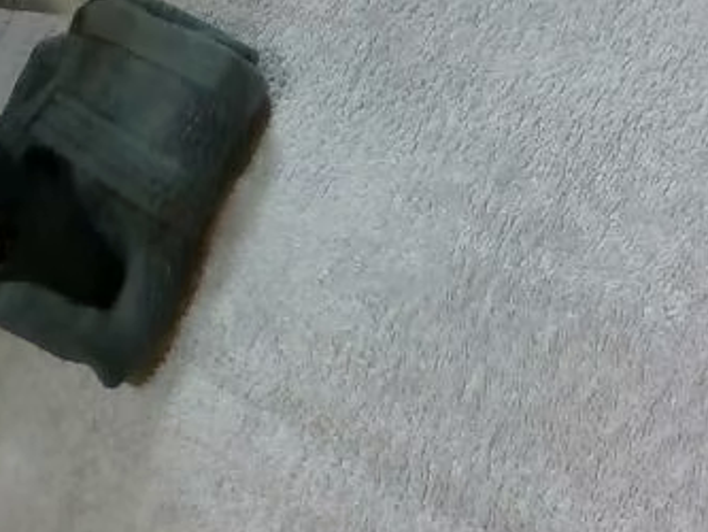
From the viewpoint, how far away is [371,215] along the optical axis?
0.498 meters

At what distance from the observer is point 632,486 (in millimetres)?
403

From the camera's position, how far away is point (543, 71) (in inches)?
18.63

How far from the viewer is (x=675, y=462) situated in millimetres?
398

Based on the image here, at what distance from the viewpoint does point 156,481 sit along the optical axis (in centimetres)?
52.0

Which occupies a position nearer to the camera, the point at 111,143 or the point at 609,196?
the point at 609,196

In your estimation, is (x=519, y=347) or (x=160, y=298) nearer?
(x=519, y=347)

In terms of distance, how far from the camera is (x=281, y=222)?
0.524 metres

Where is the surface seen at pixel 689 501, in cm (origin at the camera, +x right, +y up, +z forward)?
(10.1, -7.1, 39.1)

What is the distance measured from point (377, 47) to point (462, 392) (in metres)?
0.153

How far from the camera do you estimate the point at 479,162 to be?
477 millimetres

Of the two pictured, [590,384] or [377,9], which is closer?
[590,384]

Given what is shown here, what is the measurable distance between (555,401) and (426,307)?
0.066 meters

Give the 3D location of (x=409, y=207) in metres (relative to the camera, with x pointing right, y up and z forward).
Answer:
(0.021, 0.022, 0.489)

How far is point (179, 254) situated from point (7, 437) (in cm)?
13.2

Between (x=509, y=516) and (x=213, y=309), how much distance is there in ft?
0.543

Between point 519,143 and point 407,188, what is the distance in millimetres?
47

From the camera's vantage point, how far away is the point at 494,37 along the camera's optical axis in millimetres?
491

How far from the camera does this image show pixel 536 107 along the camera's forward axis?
0.470 meters

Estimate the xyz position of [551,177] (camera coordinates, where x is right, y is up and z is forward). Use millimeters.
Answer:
(69, 30, 457)

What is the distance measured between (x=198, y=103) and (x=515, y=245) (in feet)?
0.488
